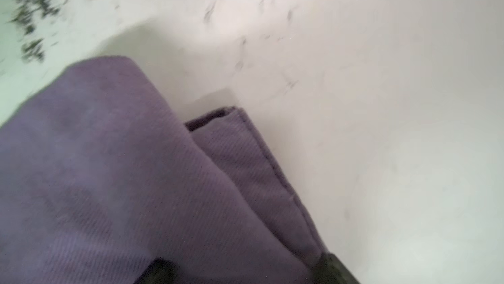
Give the horizontal offset in the image from the fingertips to the trousers at column 82, row 199. Give it in m. No need to be exact.
Answer:
left by 0.07
what depth is the trousers at column 82, row 199 at
Give it in m. No need to be exact. Just the number.
Answer:
0.10
